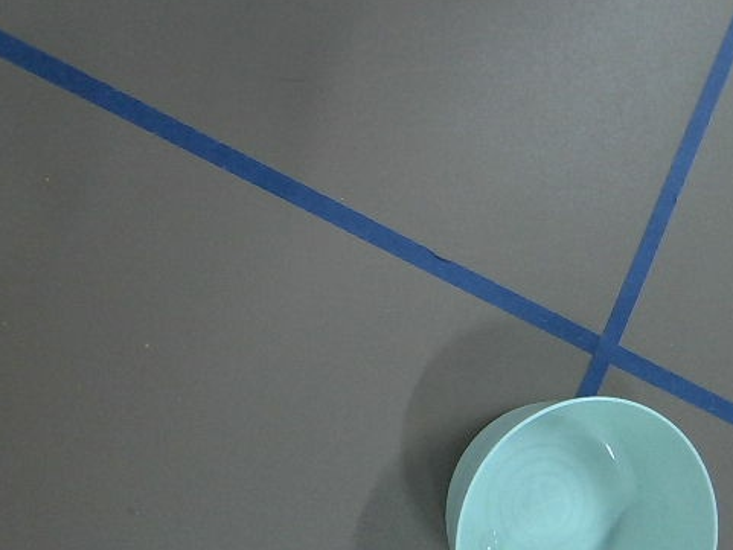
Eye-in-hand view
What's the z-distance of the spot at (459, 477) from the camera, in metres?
0.308
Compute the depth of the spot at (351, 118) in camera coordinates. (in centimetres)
31.6
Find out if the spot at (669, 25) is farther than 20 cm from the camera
Yes
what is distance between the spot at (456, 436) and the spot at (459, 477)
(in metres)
0.024
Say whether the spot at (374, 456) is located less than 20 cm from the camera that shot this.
No
